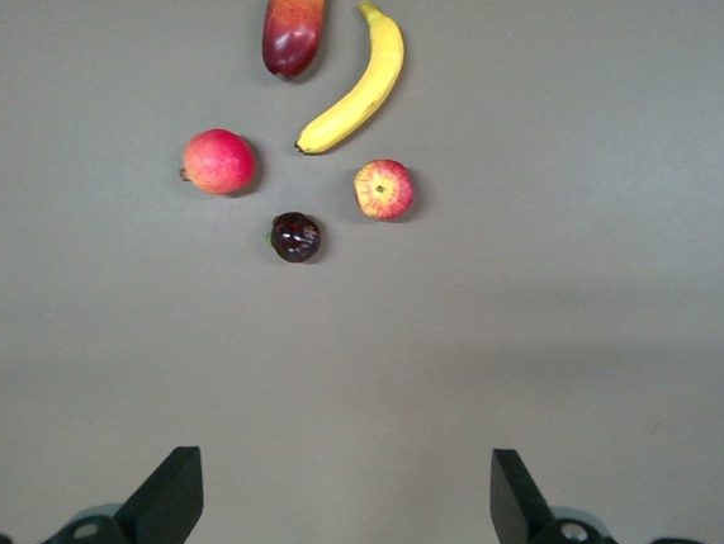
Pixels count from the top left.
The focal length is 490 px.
(1) From this vantage point, how far off is the point at (558, 363)?
Solution: The depth is 614 mm.
(2) Let me know the depth of the point at (1, 228).
Solution: Roughly 661 mm from the viewpoint.
(3) What's the 3D distance the point at (558, 363) to the point at (719, 453)?
Solution: About 241 mm.
(4) How far into the scene is the point at (405, 107), counting from the camera?
Solution: About 603 mm.
(5) How far off is the point at (719, 453) from whoever took this picture?
Solution: 607 mm.
(6) The point at (1, 228) is how far from the point at (273, 3)?
Solution: It's about 460 mm.
